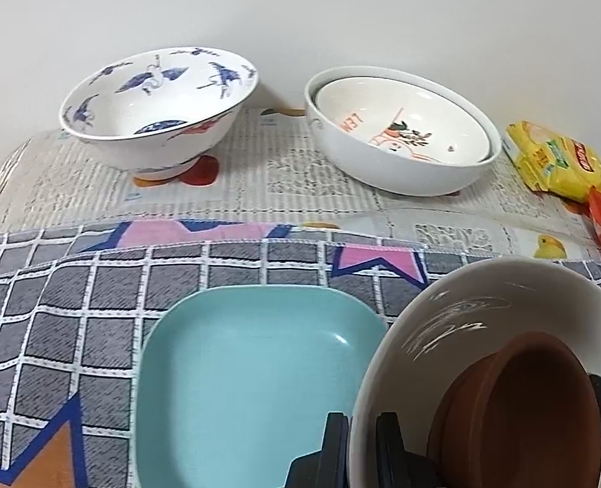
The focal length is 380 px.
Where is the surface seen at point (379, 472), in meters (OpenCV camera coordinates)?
(0.017, 0.053, 0.076)

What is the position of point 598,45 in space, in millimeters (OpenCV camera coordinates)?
(392, -320, 369)

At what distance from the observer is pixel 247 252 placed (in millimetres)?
275

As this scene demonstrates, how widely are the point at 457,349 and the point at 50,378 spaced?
23.4cm

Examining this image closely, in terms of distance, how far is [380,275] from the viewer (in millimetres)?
287

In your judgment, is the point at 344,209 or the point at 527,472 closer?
the point at 527,472

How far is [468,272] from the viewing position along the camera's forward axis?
108 mm

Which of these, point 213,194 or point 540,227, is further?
point 540,227

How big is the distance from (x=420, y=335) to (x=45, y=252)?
0.30m

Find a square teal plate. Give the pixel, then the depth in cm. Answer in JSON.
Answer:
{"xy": [241, 392], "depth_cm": 20.5}

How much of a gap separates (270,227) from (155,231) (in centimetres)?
9.0

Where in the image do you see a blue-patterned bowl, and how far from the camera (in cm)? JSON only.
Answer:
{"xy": [157, 105], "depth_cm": 38.2}

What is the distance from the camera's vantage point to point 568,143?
0.42 m

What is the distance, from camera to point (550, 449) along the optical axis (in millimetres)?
99

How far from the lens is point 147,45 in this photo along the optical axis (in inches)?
14.43

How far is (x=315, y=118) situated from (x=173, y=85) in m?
0.18

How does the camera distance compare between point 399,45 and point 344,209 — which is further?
point 399,45

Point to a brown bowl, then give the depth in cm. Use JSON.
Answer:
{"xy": [527, 429], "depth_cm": 10.7}

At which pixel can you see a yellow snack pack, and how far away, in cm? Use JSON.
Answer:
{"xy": [556, 161], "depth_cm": 37.9}

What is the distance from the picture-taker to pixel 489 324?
0.12 metres

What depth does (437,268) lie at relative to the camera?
298mm
